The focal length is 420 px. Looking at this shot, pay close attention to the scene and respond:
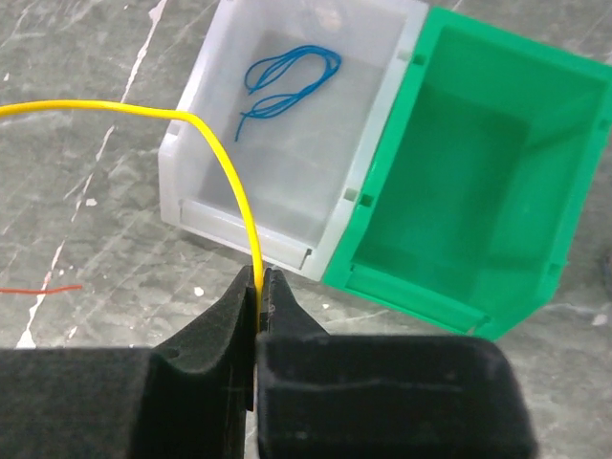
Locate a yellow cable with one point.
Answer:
[154,114]

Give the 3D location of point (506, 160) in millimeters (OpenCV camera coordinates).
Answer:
(152, -53, 324)

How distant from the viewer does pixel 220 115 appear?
29.4 cm

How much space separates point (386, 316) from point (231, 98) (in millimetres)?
201

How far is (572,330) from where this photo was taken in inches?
12.56

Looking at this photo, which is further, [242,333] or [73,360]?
[242,333]

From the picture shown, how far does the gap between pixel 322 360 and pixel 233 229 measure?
0.817 feet

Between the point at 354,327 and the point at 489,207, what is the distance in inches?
5.40

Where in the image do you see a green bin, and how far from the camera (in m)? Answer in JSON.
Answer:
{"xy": [479, 191], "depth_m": 0.323}

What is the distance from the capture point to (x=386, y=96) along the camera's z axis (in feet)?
0.81

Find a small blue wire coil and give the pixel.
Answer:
(288, 81)

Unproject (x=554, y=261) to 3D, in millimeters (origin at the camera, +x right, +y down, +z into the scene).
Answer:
(140, 18, 242)

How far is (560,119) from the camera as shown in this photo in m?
0.28

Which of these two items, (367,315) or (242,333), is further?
(367,315)

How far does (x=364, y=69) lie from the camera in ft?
1.06

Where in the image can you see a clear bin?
(288, 207)

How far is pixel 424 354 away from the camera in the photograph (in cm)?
3.5

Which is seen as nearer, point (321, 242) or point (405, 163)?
point (321, 242)

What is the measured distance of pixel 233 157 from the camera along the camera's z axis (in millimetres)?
320

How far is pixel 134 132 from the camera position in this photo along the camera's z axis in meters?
0.32

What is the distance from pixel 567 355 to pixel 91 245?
0.37 m
